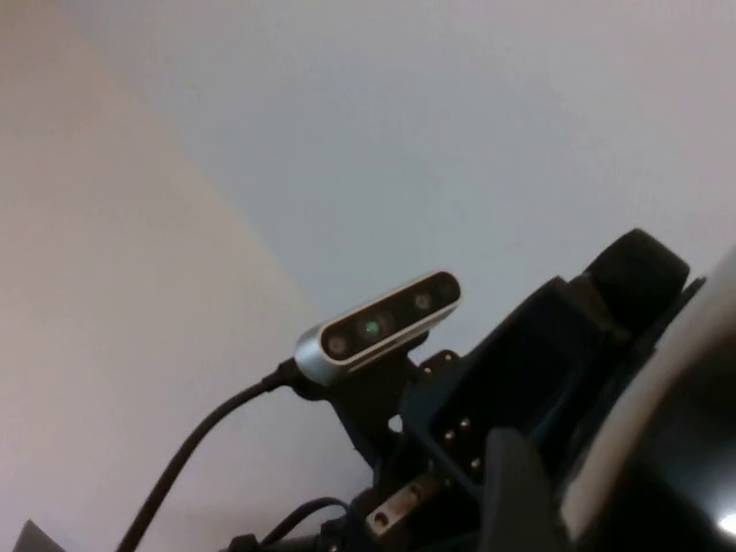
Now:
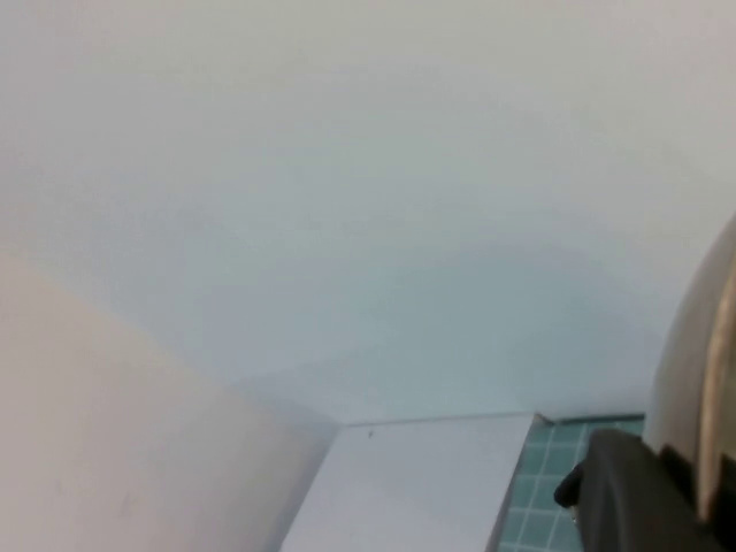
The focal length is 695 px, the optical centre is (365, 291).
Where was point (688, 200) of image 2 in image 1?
out of view
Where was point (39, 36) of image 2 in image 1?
out of view
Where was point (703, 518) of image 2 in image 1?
on the gripper
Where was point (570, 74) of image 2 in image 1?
out of view
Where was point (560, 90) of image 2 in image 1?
out of view
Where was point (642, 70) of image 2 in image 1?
out of view
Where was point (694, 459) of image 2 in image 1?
on the gripper
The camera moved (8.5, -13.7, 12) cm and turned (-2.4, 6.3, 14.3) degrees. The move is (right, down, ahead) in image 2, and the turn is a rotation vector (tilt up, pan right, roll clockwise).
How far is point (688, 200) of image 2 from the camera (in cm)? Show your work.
Match in image 1: out of view, so can't triangulate
Estimated depth ≈ 46.6 cm
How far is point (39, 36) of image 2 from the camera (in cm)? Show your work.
Match in image 1: out of view, so can't triangulate
Estimated depth ≈ 58.4 cm
